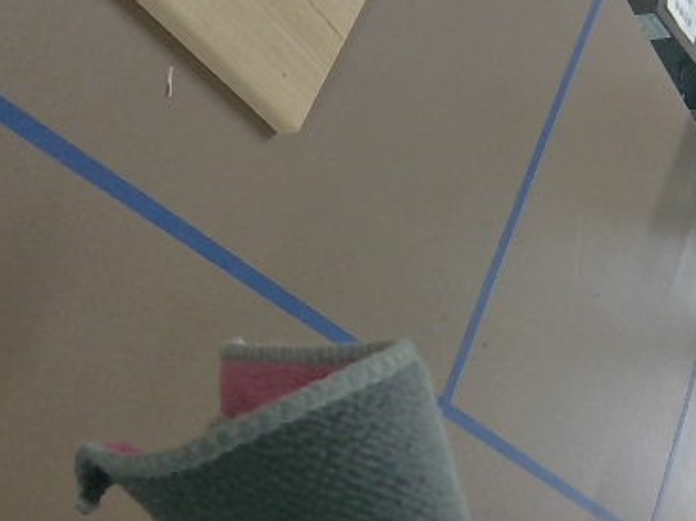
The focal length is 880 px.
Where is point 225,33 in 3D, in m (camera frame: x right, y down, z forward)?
(-0.060, -0.112, 0.436)

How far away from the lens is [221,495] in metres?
0.155

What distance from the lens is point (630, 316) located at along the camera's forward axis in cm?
80.5

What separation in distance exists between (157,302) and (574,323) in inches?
16.16

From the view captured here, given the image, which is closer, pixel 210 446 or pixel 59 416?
pixel 210 446

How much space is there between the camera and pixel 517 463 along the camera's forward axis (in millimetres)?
685

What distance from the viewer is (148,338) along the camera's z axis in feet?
1.429

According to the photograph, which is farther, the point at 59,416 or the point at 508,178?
the point at 508,178

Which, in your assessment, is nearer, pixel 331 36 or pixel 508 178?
pixel 331 36

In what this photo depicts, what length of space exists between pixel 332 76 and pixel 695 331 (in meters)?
0.583

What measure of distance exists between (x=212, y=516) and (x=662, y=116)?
2.498 feet

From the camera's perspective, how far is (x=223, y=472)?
0.153m

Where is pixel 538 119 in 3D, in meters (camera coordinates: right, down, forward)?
(0.146, -0.108, 0.668)

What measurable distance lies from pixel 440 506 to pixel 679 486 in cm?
85.7

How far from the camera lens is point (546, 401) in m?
0.709

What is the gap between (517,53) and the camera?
0.642 m

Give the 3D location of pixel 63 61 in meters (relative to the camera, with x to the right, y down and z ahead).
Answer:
(-0.125, -0.088, 0.394)

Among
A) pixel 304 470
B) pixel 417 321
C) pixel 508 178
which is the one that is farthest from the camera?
pixel 508 178

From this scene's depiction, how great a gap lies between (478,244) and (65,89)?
1.058 feet

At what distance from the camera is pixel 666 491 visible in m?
0.895

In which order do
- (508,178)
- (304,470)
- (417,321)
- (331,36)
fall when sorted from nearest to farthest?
(304,470) < (331,36) < (417,321) < (508,178)

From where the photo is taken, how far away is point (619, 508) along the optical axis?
819 mm

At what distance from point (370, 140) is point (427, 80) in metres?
0.067
